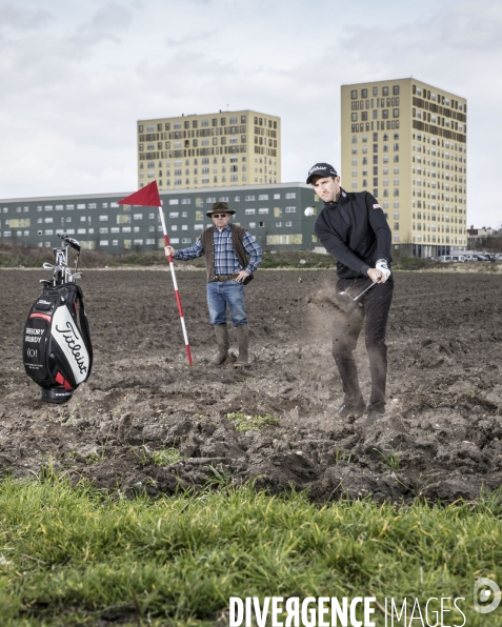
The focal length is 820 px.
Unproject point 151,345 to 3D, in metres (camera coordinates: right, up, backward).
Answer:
(-1.58, -0.51, -12.91)

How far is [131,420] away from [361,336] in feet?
19.0

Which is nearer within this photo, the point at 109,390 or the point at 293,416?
the point at 293,416

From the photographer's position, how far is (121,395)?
8499mm

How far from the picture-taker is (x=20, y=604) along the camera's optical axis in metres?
3.54

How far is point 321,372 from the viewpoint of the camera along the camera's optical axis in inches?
392

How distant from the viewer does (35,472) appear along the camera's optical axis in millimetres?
5710

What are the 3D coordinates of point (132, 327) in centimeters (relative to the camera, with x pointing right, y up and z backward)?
(-225, -27, -1544)

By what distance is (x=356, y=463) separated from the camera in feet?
19.3

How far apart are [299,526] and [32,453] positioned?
2807 millimetres

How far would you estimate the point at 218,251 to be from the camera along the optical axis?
1098 centimetres

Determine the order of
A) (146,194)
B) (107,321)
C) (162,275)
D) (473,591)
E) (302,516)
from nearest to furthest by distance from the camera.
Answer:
(473,591) < (302,516) < (146,194) < (107,321) < (162,275)

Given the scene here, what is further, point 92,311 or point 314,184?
point 92,311

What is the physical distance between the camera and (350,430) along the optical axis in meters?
6.84

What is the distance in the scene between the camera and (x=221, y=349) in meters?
11.1

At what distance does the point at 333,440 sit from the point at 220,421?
1115 mm

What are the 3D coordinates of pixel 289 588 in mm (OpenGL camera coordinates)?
(174, -1233, -3658)

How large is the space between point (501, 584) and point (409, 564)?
0.42 metres

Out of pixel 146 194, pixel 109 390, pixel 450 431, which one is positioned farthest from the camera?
pixel 146 194

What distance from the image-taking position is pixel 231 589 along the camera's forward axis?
3603 mm

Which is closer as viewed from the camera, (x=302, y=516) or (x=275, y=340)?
(x=302, y=516)

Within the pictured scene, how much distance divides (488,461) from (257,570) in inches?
105

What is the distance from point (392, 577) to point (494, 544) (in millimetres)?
615
